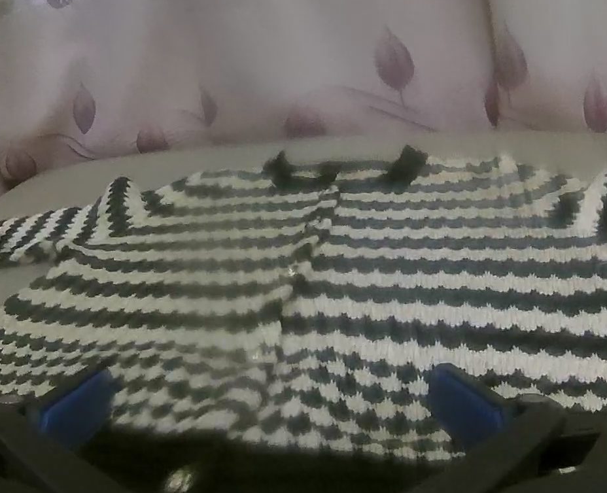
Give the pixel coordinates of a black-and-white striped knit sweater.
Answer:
[343,286]

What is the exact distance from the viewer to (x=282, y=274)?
351mm

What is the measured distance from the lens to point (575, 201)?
374mm

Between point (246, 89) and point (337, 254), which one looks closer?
point (337, 254)

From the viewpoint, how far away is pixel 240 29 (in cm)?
60.9

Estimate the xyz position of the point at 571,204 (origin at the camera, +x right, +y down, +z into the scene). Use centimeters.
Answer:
(22.7, -3.6, 36.9)

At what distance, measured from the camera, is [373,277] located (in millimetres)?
338

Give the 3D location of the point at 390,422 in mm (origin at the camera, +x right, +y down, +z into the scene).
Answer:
(42, 84, 223)

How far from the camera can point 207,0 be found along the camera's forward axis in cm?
57.6

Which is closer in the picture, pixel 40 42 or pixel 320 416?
pixel 320 416

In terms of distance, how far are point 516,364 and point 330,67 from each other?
1.663 feet

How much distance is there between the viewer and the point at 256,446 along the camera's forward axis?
21.3cm

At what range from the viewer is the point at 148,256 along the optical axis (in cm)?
40.6

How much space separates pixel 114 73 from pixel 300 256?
21.43 inches

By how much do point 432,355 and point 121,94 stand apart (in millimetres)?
675

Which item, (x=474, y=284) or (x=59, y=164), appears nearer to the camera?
(x=474, y=284)

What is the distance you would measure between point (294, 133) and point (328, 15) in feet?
0.585

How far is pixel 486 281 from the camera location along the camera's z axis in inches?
12.41
